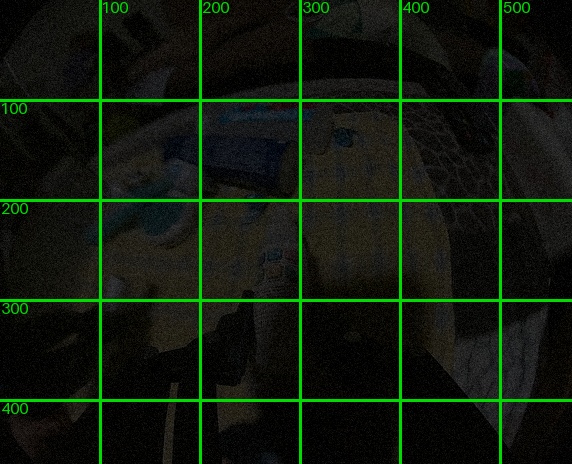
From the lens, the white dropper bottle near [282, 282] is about 4.1 inches away.
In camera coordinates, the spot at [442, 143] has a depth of 7.5 inches.
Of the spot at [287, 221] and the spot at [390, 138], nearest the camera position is the spot at [287, 221].
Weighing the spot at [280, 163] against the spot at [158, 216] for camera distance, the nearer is the spot at [280, 163].
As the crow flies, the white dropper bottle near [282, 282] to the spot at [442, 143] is 9.8 inches.
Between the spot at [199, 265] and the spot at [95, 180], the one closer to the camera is the spot at [199, 265].
